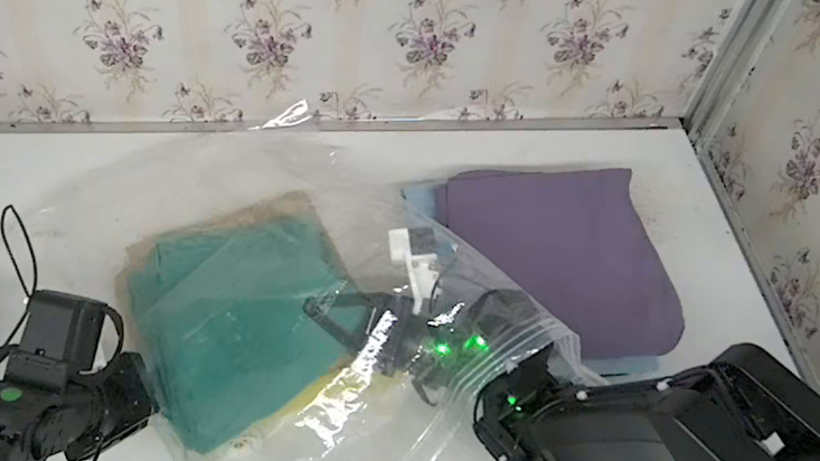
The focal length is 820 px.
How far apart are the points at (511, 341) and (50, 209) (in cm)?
66.7
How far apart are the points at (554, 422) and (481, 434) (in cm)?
8.1
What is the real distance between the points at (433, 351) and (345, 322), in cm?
9.4
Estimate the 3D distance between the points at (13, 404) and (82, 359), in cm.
8.7
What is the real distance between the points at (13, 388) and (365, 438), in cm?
30.3
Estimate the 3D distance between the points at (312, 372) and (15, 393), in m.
0.30
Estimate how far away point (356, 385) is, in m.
0.73
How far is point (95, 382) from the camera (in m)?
0.73
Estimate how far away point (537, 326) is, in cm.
68.0
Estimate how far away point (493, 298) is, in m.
0.71
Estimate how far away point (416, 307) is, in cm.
77.5
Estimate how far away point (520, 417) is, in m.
0.71
